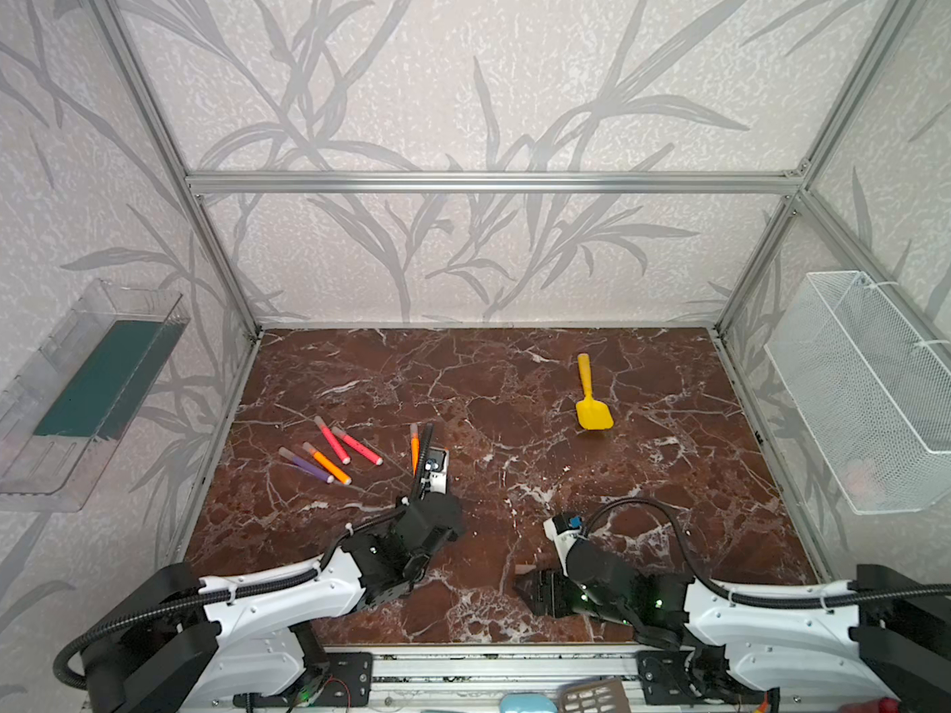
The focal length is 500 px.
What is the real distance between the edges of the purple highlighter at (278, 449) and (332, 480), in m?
0.14
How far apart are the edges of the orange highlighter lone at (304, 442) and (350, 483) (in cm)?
13.6
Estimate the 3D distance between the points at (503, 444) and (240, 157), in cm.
75.8
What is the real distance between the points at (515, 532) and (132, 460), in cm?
67.9
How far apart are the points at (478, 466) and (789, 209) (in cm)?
81.2
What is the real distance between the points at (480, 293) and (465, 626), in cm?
72.8
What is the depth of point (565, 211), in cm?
104.9
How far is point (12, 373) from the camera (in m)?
0.62
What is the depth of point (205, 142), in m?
0.92
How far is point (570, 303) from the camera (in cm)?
124.1
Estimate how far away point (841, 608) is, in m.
0.47
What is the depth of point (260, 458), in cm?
100.3
